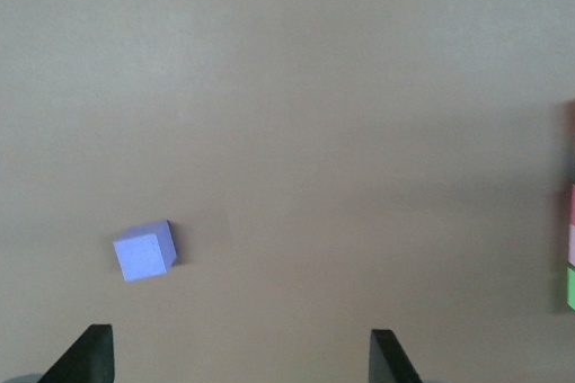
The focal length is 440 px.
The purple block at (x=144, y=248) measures 7.5 centimeters across.
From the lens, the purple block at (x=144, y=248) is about 58.9 centimeters away.
